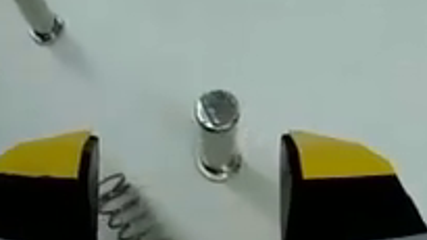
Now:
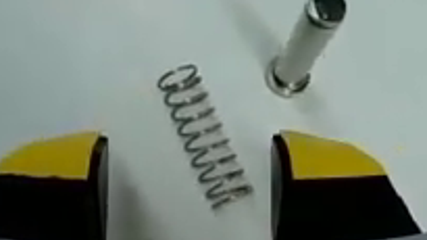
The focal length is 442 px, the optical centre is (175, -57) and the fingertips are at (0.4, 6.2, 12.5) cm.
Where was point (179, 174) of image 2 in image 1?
out of view
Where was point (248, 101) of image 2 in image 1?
[185, 192]
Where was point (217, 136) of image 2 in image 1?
[157, 236]
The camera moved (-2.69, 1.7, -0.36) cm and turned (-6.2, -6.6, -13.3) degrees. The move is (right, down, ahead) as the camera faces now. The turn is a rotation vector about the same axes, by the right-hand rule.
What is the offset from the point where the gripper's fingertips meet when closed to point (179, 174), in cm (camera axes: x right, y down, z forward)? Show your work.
Same point in image 1: out of view, so can't triangulate
Estimated depth ≈ 13.8 cm
Right of the camera ≈ 0.2 cm
Down from the camera ≈ 8.0 cm
From the fingertips = (right, down, depth) − fingertips = (0.2, 8.0, 13.8) − (0.4, 6.2, 12.5) = (-0.2, 1.8, 1.3) cm
Is that point where the fingertips would close? no
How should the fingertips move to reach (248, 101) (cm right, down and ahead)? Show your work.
Same point in image 1: (185, 192)
Lens distortion: too large to triangulate
Estimated depth ≈ 15.4 cm
Right of the camera ≈ 2.7 cm
Down from the camera ≈ 5.8 cm
From the fingertips = (right, down, depth) − fingertips = (2.7, 5.8, 15.4) − (0.4, 6.2, 12.5) = (2.3, -0.4, 2.9) cm
Is that point where the fingertips would close? no
